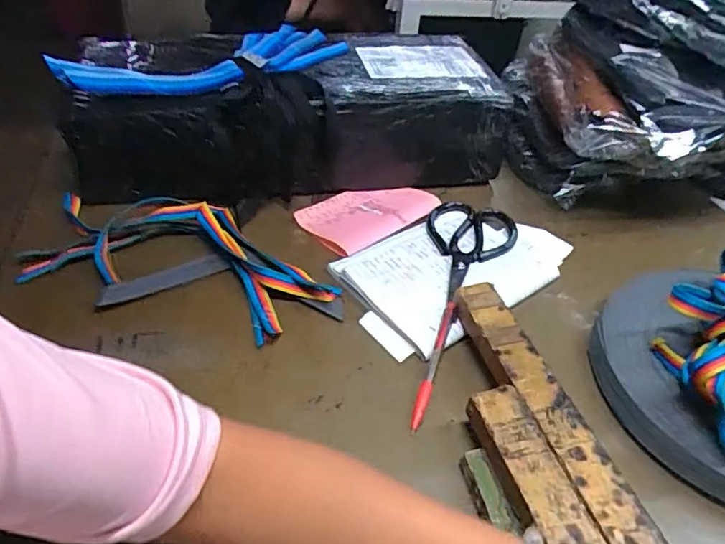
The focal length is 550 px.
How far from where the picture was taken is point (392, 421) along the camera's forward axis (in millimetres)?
461

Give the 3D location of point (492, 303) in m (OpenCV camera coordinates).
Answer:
(0.119, 0.029, 0.502)

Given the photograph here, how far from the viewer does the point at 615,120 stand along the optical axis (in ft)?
1.940

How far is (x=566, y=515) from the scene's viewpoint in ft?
1.171

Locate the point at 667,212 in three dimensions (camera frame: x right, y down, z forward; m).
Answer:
(0.410, -0.079, 0.735)

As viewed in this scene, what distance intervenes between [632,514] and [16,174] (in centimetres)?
75.8

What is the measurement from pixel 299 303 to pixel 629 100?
416mm

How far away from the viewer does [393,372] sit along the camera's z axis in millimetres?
494

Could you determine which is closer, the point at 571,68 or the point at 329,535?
the point at 329,535

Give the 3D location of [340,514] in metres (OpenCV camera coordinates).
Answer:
(-0.011, 0.123, 0.278)

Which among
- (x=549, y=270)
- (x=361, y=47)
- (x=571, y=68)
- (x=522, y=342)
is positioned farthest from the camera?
(x=361, y=47)

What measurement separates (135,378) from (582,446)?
0.304m

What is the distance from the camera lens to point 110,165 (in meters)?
0.677

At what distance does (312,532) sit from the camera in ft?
0.901

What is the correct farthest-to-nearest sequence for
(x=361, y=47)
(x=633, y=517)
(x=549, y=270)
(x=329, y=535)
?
(x=361, y=47)
(x=549, y=270)
(x=633, y=517)
(x=329, y=535)

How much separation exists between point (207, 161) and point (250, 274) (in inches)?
7.09

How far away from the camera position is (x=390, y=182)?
70.4 centimetres

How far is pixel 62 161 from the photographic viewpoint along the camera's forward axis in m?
0.683

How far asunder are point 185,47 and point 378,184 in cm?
32.9

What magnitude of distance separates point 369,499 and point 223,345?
266 millimetres

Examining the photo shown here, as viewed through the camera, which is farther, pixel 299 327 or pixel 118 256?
pixel 118 256

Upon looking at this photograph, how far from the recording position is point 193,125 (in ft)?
2.025

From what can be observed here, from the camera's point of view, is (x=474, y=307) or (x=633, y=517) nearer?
(x=633, y=517)
